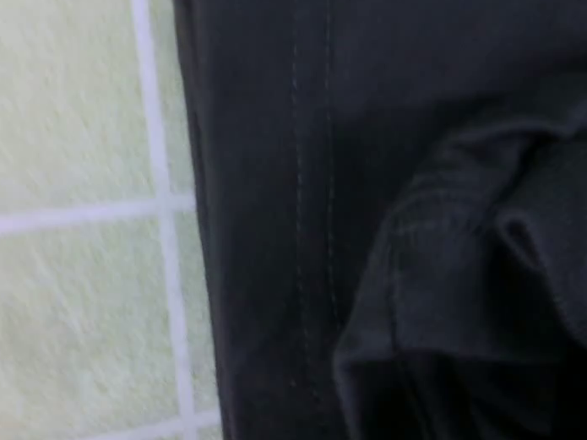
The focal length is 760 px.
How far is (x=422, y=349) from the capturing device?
0.115 metres

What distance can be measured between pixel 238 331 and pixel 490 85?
0.061 meters

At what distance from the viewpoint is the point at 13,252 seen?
0.124 metres

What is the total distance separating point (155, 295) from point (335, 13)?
0.184 feet

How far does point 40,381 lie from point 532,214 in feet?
0.273

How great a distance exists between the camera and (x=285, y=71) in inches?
4.94

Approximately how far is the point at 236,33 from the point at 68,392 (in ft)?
0.215

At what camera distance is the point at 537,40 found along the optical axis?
0.131 m

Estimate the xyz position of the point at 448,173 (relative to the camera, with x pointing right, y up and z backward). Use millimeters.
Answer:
(24, 7, -119)

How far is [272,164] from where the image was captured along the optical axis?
0.127 meters

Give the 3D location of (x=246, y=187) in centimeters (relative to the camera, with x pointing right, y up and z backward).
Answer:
(-0.8, 0.5, -12.7)

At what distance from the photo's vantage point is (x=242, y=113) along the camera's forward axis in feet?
0.411

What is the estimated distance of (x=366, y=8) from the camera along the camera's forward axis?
0.126 meters

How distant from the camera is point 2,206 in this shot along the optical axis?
122 mm

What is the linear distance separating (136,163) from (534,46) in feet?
0.233

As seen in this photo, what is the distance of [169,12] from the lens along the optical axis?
0.406ft

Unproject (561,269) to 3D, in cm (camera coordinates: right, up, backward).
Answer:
(3.7, -0.7, -10.4)
